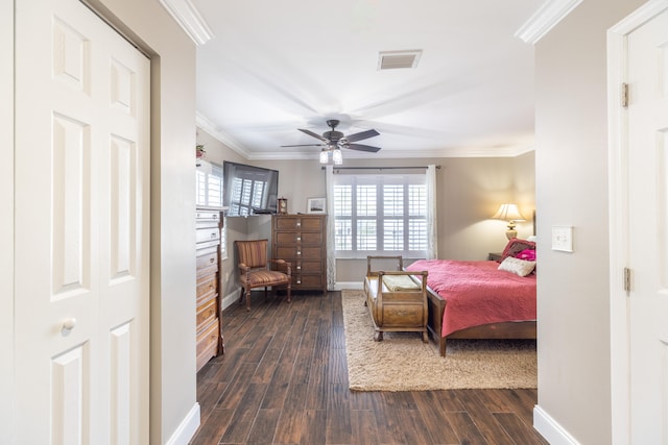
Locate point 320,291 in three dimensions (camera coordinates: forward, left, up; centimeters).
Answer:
(526, 23, -124)

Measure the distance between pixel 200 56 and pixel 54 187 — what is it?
172 centimetres

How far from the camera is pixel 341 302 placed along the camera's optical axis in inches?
182

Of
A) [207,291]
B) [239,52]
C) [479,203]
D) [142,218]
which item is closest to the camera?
[142,218]

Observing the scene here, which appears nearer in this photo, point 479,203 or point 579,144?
point 579,144

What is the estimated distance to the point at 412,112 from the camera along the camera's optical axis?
3414 mm

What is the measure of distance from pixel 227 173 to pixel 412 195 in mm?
3275

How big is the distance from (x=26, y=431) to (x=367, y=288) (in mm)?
3228

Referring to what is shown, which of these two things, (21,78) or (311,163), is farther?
(311,163)

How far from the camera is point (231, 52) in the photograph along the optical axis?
86.7 inches

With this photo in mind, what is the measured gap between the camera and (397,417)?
195 centimetres

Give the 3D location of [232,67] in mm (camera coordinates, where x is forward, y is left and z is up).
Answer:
(2412, 839, 1283)

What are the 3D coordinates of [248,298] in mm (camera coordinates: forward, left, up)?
(4281, 1245, -1116)

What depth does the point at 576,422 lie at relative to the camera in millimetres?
1523

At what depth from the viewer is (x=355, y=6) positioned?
1.72 metres

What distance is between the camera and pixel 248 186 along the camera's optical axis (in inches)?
179

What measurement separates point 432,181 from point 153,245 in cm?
475

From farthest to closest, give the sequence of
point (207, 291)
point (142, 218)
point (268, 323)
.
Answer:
1. point (268, 323)
2. point (207, 291)
3. point (142, 218)

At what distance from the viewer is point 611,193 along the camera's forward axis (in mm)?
1312

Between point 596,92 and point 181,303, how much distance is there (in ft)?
7.96

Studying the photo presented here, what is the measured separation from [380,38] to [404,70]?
0.52 m

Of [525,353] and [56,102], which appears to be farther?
[525,353]

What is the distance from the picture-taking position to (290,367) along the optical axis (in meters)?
2.60
